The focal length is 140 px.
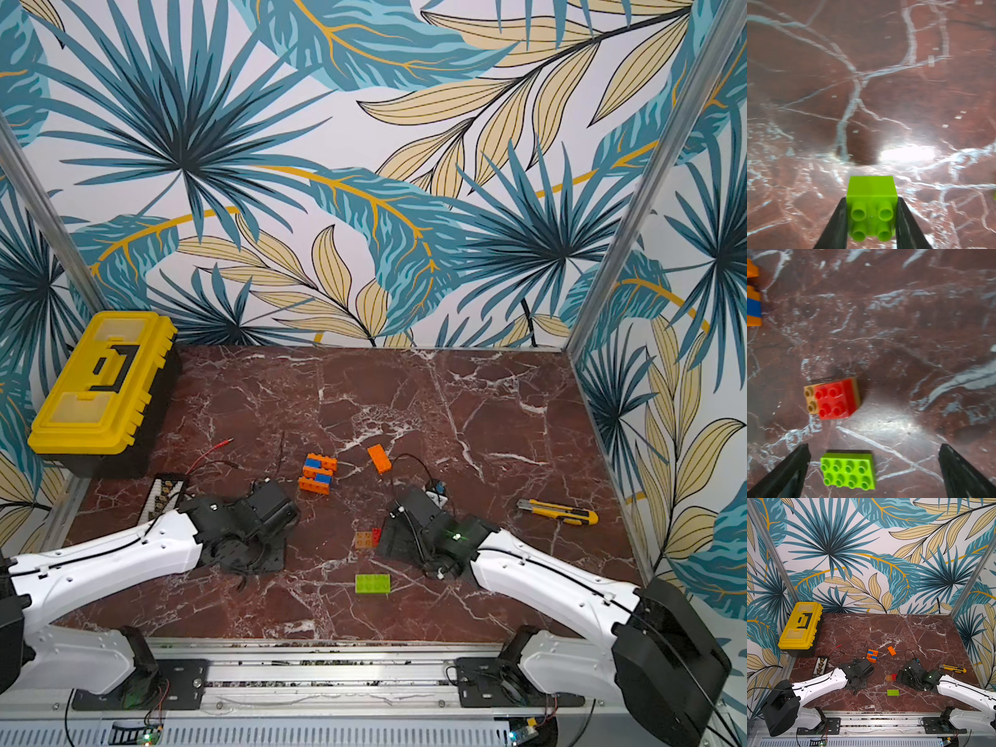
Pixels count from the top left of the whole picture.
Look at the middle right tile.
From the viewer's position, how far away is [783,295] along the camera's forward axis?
0.559 feet

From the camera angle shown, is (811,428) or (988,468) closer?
(988,468)

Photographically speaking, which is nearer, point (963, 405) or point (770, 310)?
point (963, 405)

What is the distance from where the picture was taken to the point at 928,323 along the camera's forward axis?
4.83 inches

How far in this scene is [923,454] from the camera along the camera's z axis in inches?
5.47

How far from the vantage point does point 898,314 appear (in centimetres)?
13.0

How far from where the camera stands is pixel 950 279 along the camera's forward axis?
0.113 meters

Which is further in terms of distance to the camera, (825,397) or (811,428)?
(811,428)

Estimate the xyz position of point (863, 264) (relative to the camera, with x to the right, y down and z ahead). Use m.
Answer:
(-0.008, -0.099, 0.135)

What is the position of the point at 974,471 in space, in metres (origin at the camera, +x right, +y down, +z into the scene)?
(0.050, 0.045, 0.068)

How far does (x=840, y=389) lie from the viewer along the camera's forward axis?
12.6cm

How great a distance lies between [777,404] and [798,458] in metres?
0.143

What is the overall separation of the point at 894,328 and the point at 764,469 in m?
0.279

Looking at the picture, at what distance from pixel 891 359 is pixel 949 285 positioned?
0.246 feet

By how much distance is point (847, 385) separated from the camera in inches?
5.29

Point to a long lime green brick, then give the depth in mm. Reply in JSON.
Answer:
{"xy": [848, 471], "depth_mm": 156}

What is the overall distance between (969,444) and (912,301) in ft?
0.426

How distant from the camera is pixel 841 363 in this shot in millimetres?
156
